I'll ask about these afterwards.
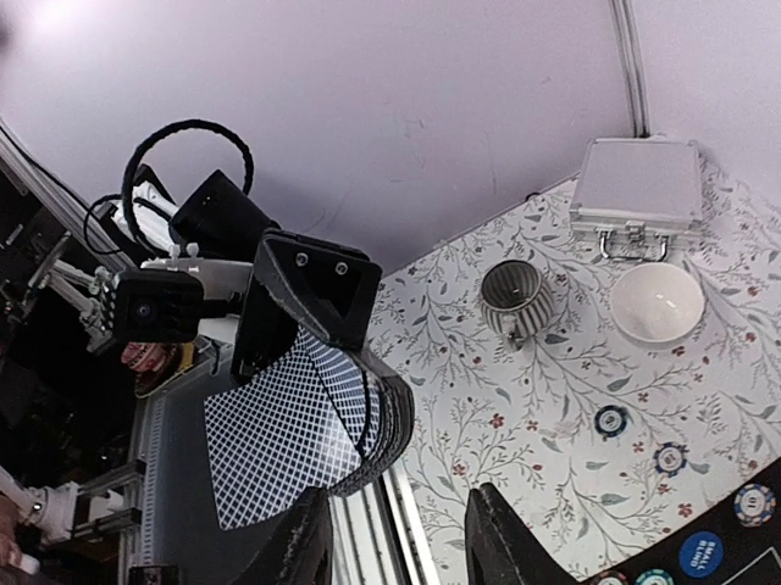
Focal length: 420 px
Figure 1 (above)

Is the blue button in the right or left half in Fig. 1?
right
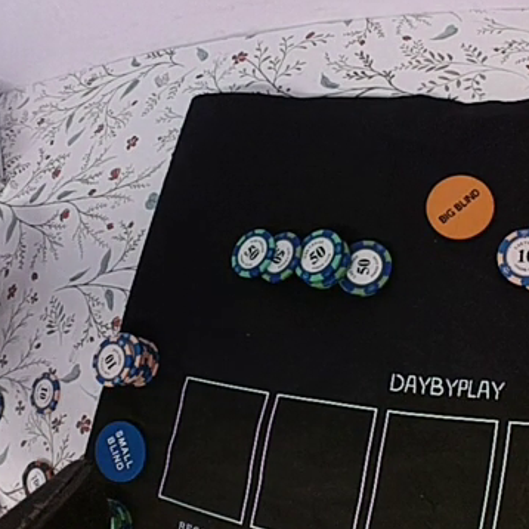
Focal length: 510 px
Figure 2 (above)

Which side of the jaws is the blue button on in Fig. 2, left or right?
left
